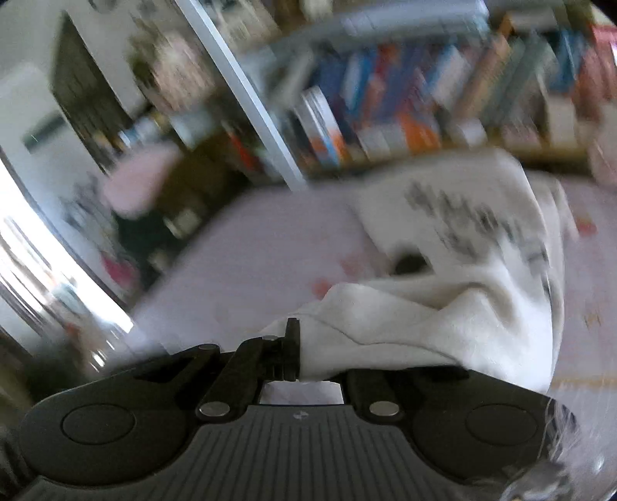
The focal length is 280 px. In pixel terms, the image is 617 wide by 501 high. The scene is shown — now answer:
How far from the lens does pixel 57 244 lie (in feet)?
6.787

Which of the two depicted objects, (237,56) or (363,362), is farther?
(237,56)

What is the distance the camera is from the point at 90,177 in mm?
2070

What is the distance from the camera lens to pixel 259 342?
92 millimetres

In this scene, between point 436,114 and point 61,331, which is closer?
point 436,114

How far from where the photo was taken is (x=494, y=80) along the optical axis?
322mm

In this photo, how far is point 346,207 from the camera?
0.468 m

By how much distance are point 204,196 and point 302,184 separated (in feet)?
0.796

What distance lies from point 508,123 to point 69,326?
11.552 ft

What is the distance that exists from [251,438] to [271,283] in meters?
0.358

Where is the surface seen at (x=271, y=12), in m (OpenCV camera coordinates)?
(-0.051, -0.452, 0.391)

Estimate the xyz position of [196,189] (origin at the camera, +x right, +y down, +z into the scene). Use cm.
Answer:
(-24.7, -16.3, 65.7)

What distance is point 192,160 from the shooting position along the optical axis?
0.632 metres

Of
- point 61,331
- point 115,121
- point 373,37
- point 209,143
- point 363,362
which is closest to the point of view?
point 363,362

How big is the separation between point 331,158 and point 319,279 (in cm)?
28.8

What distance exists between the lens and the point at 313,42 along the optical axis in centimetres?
45.5

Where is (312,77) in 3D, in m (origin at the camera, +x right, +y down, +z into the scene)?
(0.028, -0.364, 0.506)

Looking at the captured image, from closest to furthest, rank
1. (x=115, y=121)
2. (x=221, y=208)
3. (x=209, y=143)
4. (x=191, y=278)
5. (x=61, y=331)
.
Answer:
(x=191, y=278) < (x=209, y=143) < (x=221, y=208) < (x=115, y=121) < (x=61, y=331)

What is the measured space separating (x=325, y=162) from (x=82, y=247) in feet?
8.687

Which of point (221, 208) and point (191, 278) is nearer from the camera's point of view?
point (191, 278)

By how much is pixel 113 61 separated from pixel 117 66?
5.7 centimetres

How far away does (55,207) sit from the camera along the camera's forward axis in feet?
6.300

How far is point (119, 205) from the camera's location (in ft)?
2.332
